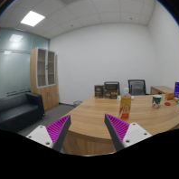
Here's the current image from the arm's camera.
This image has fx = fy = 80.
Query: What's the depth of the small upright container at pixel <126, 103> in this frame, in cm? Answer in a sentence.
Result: The camera is separated from the small upright container at pixel <126, 103> by 41.2 centimeters.
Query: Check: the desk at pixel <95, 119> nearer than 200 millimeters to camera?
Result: no
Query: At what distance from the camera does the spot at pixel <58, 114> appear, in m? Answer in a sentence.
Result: The estimated depth of the spot at pixel <58, 114> from the camera is 1.929 meters.
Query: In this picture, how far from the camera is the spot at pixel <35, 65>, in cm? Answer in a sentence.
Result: From where the picture was taken, the spot at pixel <35, 65> is about 158.1 centimeters away.
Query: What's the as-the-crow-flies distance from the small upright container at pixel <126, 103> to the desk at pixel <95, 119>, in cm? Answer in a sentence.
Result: The actual distance between the small upright container at pixel <126, 103> and the desk at pixel <95, 119> is close to 20.3 centimeters.
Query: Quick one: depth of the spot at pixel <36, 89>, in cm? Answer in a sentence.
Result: From the lens, the spot at pixel <36, 89> is about 171.8 centimeters away.
